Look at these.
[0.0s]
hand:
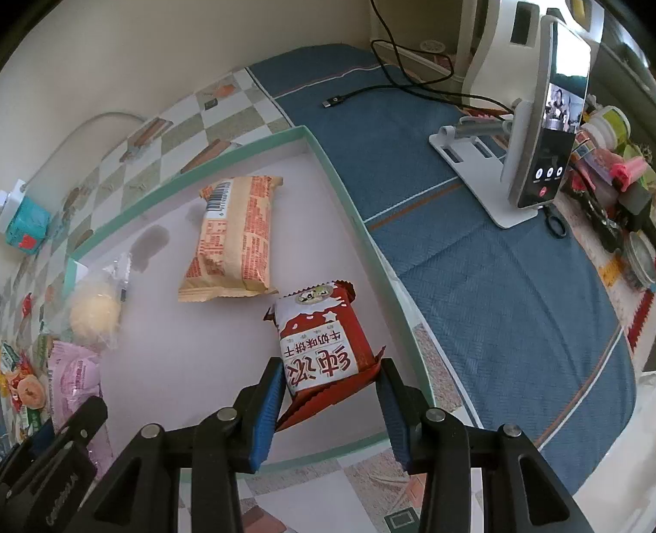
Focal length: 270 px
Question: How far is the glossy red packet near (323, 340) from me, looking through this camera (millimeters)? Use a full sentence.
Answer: The depth of the glossy red packet near (323, 340) is 107 mm.

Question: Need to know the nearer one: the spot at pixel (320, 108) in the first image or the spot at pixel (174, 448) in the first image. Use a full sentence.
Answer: Comparing the spot at pixel (320, 108) in the first image and the spot at pixel (174, 448) in the first image, the smaller distance from the camera belongs to the spot at pixel (174, 448) in the first image.

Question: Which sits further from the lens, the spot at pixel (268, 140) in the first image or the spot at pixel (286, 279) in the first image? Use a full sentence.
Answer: Given the spot at pixel (286, 279) in the first image and the spot at pixel (268, 140) in the first image, the farther one from the lens is the spot at pixel (268, 140) in the first image.

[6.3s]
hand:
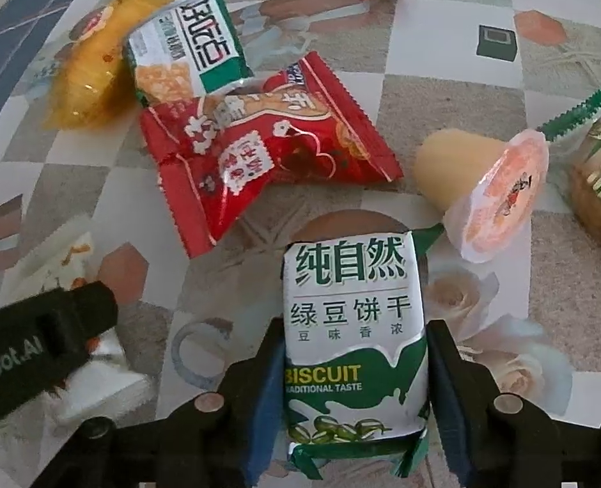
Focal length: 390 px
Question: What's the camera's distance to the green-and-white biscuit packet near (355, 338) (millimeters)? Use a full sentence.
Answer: The photo places the green-and-white biscuit packet near (355, 338) at a depth of 102 mm.

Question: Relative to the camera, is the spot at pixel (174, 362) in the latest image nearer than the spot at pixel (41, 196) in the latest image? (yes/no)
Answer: Yes

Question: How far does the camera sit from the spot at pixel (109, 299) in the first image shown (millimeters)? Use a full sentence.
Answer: Along the camera's viewing axis, the spot at pixel (109, 299) in the first image shown is 164 mm out.

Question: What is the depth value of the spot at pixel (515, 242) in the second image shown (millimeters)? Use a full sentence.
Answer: The camera depth at the spot at pixel (515, 242) in the second image shown is 128 mm.

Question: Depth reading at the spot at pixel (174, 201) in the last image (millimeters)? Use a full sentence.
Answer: The camera sees the spot at pixel (174, 201) in the last image at a depth of 133 mm.

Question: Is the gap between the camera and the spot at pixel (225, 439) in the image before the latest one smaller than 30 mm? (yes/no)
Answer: No

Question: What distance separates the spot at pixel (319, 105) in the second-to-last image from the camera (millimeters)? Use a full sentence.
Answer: Along the camera's viewing axis, the spot at pixel (319, 105) in the second-to-last image is 260 mm out.

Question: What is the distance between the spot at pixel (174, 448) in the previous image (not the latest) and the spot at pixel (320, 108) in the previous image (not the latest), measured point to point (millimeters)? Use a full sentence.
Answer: Taking depth into account, the spot at pixel (174, 448) in the previous image (not the latest) and the spot at pixel (320, 108) in the previous image (not the latest) are 310 mm apart.

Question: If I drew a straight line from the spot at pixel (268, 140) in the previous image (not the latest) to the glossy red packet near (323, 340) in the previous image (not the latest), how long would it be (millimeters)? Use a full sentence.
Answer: The spot at pixel (268, 140) in the previous image (not the latest) and the glossy red packet near (323, 340) in the previous image (not the latest) sit about 176 mm from each other.

